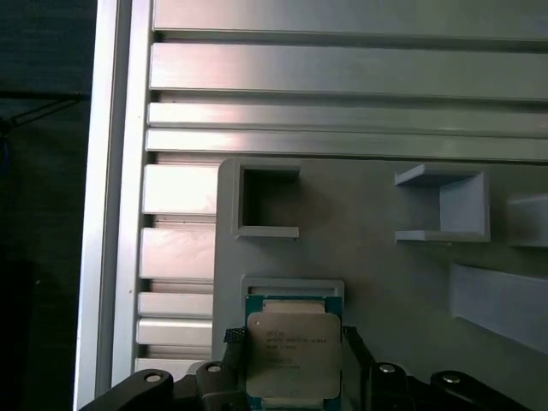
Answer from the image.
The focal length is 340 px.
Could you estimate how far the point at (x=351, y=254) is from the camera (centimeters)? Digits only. 20
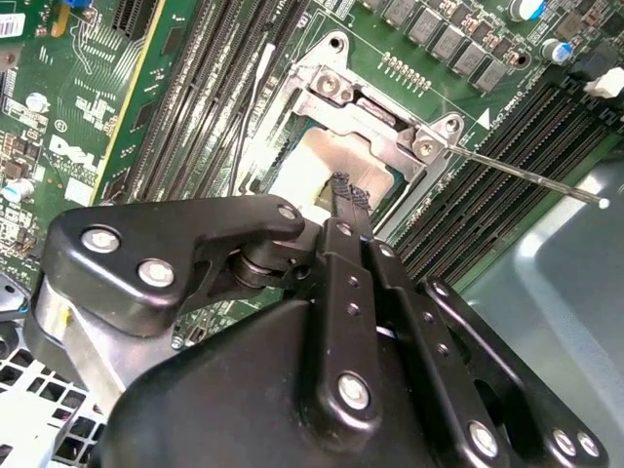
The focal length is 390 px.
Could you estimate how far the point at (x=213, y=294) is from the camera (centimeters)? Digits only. 10
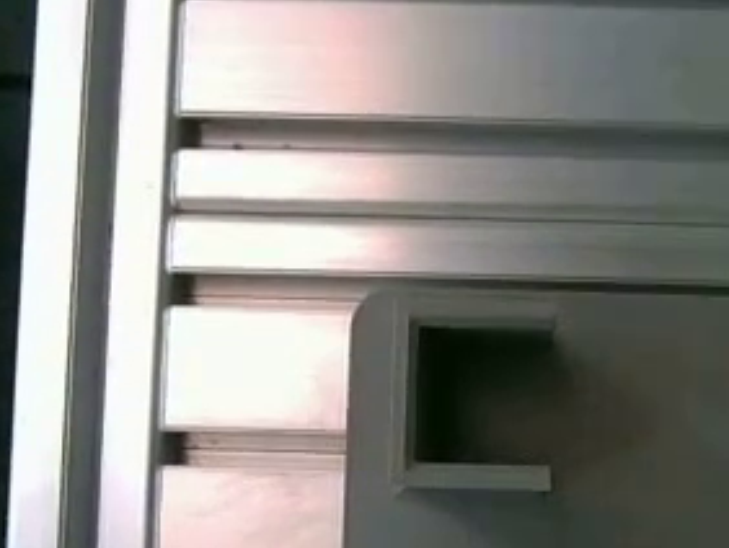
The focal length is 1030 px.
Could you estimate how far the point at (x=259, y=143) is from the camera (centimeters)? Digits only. 27
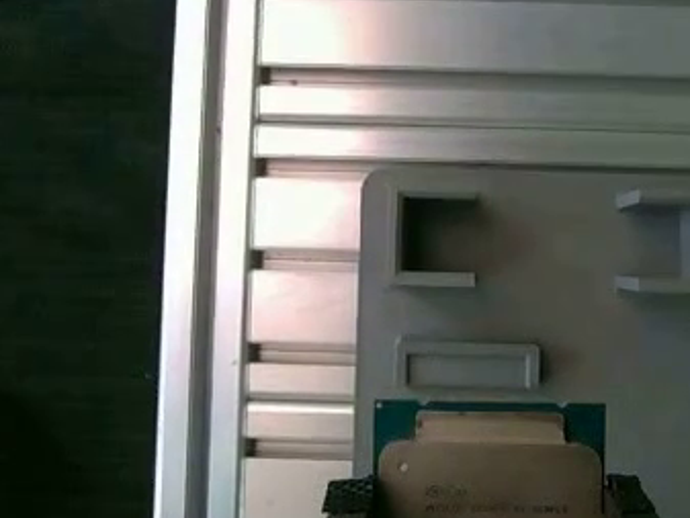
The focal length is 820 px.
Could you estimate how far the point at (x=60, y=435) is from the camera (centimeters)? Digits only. 125
